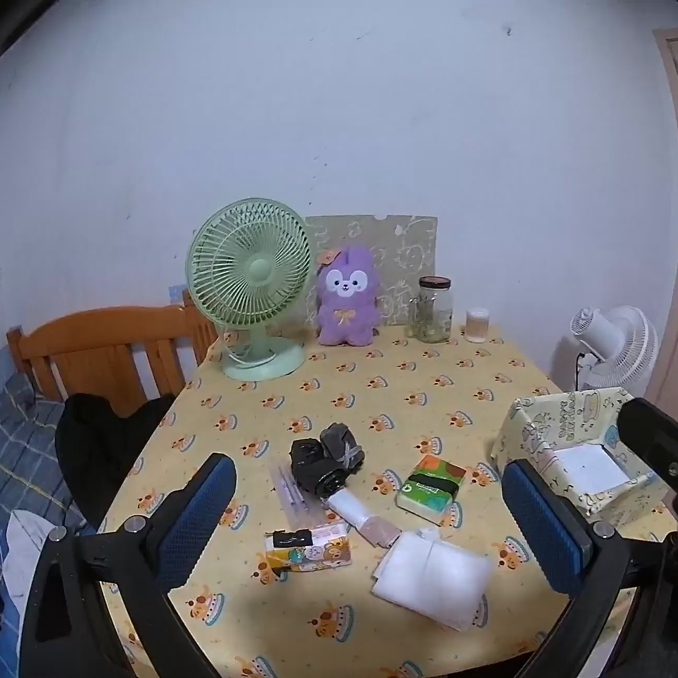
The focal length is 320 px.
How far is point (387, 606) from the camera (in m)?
0.222
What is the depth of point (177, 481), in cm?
34.5
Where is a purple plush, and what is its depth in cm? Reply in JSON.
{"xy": [347, 283], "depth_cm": 68.2}
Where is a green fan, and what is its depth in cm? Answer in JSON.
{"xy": [249, 257], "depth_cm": 44.6}
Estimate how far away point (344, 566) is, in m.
0.261
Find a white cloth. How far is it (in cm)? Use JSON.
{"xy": [440, 580], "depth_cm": 21.5}
